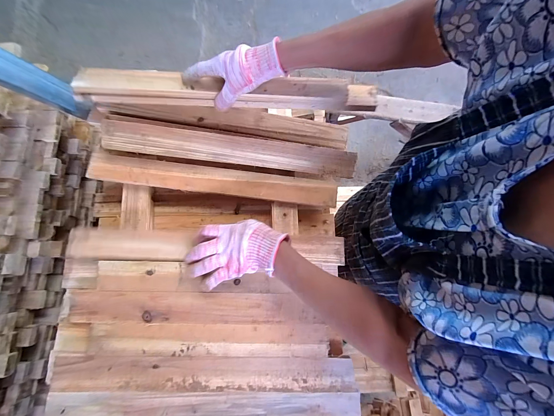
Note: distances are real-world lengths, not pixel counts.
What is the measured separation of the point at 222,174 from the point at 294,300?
279mm

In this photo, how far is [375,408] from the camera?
124.8 centimetres

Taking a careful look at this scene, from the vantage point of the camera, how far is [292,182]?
515 millimetres

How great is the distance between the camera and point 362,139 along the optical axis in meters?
1.927

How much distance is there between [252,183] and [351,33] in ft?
0.960

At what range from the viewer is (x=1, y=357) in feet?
1.744

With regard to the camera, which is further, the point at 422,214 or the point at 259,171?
the point at 259,171

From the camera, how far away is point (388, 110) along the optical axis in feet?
4.989

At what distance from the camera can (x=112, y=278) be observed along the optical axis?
0.455 metres

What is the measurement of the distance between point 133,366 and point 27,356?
422 millimetres

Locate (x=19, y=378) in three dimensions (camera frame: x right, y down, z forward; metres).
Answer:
(-0.589, 0.391, 0.581)

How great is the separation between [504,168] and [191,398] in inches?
20.28

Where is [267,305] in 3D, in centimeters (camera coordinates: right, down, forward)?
(-1.8, 17.4, 45.1)

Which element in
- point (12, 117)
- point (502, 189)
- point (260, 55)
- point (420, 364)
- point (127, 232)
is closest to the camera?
point (502, 189)

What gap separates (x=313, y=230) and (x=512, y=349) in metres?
0.387

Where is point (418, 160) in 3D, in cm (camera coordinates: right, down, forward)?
(14.0, -4.7, 25.1)

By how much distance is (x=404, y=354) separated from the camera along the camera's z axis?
27.5cm

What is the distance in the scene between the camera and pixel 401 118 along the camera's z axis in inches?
60.12

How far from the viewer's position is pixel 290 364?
43.0 centimetres

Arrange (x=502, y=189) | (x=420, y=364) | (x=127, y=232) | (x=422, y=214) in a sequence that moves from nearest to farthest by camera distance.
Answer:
(x=502, y=189)
(x=420, y=364)
(x=422, y=214)
(x=127, y=232)

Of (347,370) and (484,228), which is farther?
(347,370)

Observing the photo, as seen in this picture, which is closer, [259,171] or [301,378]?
[301,378]

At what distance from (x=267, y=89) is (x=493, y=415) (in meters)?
0.480
